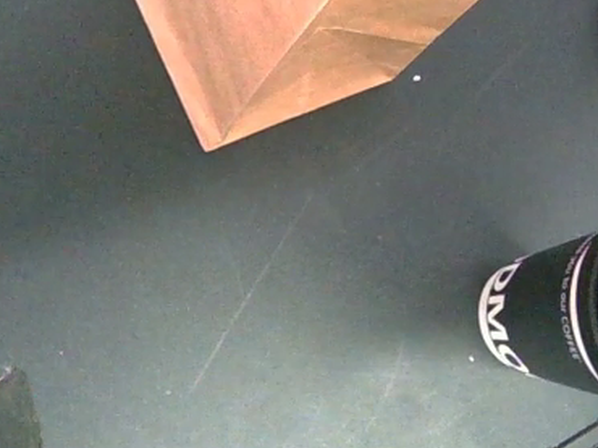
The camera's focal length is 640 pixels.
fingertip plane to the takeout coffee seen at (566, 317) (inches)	5.9
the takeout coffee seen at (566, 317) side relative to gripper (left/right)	right
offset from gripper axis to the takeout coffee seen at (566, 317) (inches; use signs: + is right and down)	(4.0, 3.6)
